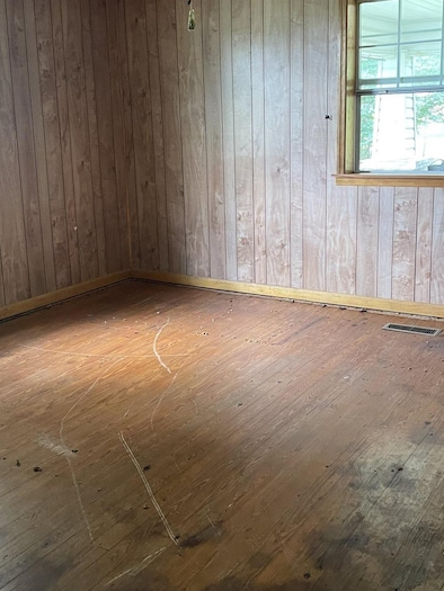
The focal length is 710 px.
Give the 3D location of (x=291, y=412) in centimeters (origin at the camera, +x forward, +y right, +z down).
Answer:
(344, 33, 56)

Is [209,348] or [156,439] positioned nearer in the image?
[156,439]

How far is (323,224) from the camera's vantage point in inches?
205

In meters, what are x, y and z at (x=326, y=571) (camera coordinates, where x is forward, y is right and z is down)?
(2.26, 0.33, 0.86)

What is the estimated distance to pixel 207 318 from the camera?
5061 mm

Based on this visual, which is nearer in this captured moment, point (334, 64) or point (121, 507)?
point (121, 507)

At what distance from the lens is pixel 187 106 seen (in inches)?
220

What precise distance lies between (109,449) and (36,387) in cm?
90

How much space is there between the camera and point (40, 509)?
8.67ft

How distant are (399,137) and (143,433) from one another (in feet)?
9.26

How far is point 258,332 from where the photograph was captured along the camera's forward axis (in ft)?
15.4

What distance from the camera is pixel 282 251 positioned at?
5438 millimetres

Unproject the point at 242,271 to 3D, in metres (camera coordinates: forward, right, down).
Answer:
(5.67, 0.17, -0.19)

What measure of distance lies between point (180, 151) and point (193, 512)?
3687 mm

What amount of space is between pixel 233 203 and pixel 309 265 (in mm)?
789

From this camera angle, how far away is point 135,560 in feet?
7.67

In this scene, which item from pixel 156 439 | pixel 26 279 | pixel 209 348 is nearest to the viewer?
pixel 156 439

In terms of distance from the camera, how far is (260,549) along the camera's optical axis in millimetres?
2376

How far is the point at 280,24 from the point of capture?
5.02 m

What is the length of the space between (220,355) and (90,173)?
7.37 feet

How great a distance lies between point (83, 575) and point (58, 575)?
0.08m

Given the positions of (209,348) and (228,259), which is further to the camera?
(228,259)

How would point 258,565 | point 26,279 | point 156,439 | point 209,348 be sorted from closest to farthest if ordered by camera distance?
point 258,565 < point 156,439 < point 209,348 < point 26,279
